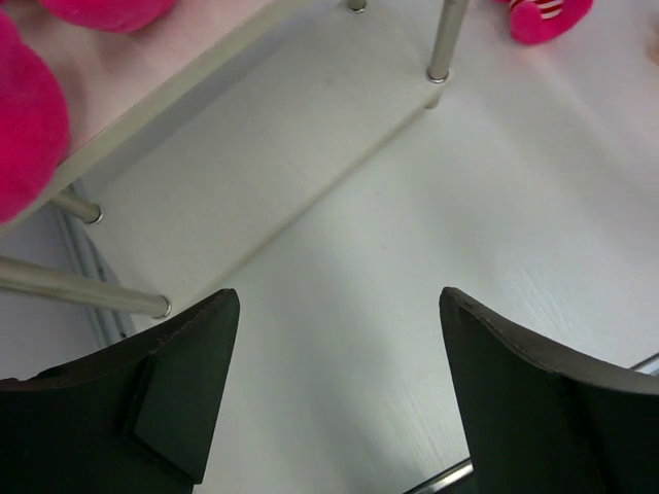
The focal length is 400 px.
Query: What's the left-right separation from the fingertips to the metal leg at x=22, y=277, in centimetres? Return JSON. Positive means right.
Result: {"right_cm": -22}
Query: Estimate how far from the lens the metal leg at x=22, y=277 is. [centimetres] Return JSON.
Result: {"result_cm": 27}
